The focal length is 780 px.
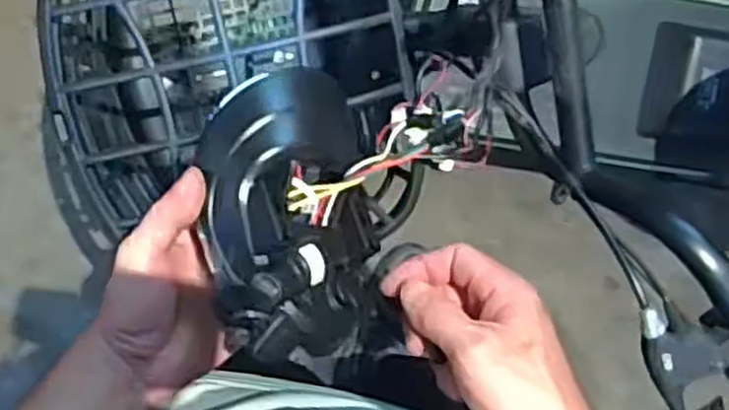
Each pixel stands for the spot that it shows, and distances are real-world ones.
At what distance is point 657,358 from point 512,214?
3.105 ft

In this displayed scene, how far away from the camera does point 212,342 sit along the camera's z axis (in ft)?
1.547

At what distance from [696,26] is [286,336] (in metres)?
0.992

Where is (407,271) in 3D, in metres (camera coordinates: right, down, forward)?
(0.024, 0.037, 0.439)

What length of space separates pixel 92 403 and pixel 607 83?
1.047m

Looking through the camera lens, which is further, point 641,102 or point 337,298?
point 641,102

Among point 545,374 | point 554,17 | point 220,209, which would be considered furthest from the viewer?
point 554,17

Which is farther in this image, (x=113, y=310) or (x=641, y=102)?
(x=641, y=102)

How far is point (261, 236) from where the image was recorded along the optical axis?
1.387 feet

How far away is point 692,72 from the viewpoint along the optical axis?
1.162m

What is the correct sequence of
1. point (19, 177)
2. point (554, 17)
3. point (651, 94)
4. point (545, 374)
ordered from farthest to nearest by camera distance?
point (19, 177) → point (651, 94) → point (554, 17) → point (545, 374)

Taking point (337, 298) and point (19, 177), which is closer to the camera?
point (337, 298)

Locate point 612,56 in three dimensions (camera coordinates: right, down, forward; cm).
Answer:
(40.1, -24.0, 126.3)

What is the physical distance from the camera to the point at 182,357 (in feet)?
1.520

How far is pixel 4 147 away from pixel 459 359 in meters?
1.227

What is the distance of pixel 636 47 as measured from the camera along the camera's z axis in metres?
1.233

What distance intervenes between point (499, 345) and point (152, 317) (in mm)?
197

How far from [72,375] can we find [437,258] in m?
0.212

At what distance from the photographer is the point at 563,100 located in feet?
1.734

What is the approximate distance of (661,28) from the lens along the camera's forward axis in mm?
1169

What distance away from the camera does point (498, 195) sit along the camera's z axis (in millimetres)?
1402

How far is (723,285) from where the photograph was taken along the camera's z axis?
47.0 centimetres

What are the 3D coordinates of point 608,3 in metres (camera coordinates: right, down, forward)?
(0.394, -0.325, 1.258)
